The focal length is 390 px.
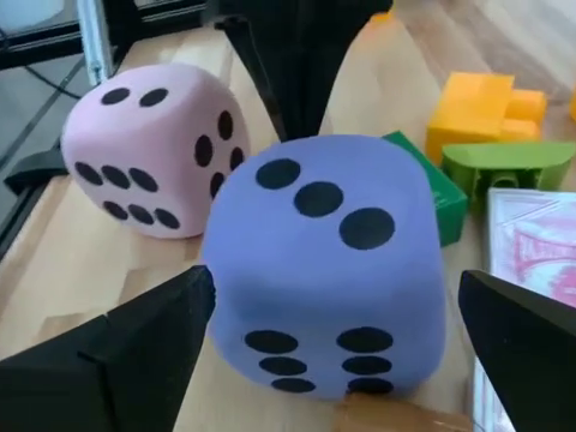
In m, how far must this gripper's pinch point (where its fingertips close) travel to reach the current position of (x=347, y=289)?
0.004

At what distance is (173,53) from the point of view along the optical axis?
1.498 ft

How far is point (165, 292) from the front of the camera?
0.088 meters

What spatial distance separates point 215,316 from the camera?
12.7cm

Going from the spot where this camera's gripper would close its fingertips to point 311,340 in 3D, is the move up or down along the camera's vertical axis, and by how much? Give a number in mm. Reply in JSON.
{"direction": "down", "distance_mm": 19}

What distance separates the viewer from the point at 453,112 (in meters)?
0.226

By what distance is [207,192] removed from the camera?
0.725 feet

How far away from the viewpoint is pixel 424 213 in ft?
0.383

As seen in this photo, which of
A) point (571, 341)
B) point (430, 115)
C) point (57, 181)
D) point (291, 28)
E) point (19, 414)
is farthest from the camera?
point (57, 181)

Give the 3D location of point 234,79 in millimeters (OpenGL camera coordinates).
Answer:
(-51, 131, -378)

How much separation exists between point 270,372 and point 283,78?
0.396ft

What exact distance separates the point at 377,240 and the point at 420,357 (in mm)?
45

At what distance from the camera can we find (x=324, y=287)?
4.23 inches

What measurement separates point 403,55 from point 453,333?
264 mm

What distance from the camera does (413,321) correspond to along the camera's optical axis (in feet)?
0.363

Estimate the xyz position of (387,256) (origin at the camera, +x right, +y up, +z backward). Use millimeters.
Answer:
(27, -11, -107)

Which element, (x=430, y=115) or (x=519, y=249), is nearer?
(x=519, y=249)

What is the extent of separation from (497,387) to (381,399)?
6.7 centimetres

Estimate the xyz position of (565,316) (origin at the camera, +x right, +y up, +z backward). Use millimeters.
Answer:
(54, -20, -74)

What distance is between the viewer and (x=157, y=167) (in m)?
0.197

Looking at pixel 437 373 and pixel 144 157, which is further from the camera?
pixel 144 157

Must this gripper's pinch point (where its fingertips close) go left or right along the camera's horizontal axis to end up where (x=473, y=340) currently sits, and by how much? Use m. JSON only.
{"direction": "right", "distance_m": 0.033}

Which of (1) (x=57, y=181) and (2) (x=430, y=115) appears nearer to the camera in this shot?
(2) (x=430, y=115)

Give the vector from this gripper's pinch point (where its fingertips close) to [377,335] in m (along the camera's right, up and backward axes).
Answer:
(0.013, -0.016, -0.006)

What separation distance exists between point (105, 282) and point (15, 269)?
74mm

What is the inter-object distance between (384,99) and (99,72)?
324 millimetres

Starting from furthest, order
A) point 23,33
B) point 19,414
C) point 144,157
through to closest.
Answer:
point 23,33, point 144,157, point 19,414
